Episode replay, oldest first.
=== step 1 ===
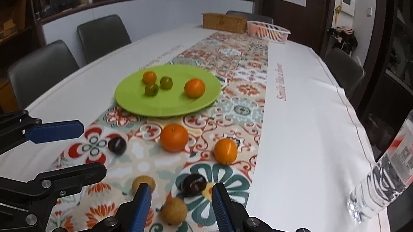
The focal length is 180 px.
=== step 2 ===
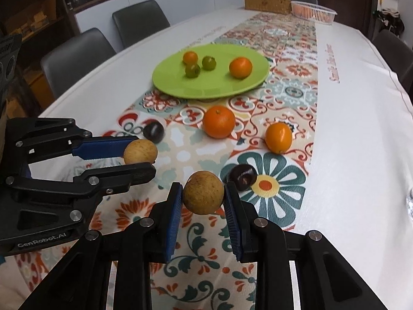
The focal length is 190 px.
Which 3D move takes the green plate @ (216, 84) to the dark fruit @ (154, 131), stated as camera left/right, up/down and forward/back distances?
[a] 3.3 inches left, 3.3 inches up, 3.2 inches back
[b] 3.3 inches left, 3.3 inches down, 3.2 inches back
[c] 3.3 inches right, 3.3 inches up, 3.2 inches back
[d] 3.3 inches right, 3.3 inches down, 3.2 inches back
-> b
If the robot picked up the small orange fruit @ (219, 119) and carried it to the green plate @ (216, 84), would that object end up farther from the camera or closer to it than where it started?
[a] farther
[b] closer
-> a
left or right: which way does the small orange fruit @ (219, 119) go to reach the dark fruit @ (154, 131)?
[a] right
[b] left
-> b
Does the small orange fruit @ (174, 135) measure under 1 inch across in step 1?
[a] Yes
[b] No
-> b
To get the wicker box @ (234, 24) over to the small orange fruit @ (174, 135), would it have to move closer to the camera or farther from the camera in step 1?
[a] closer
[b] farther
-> a
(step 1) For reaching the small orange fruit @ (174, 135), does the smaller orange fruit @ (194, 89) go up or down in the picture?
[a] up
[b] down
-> b
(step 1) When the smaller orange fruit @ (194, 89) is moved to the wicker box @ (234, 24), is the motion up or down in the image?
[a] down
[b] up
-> b
